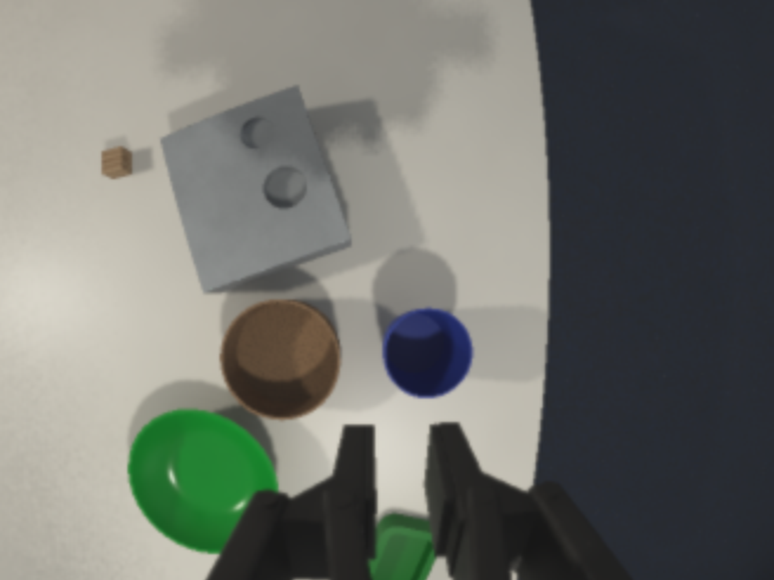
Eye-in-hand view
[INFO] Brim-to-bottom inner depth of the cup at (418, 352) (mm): 57
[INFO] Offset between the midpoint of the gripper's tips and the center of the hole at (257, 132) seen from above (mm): 168
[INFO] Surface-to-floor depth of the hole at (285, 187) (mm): 12
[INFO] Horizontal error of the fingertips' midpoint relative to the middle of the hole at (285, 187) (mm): 125
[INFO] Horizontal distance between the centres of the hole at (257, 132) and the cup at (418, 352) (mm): 178
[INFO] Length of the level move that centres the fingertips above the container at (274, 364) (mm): 59
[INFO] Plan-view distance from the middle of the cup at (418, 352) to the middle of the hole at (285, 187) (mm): 136
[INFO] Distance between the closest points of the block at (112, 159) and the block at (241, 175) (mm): 43
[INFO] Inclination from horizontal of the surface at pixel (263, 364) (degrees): 0
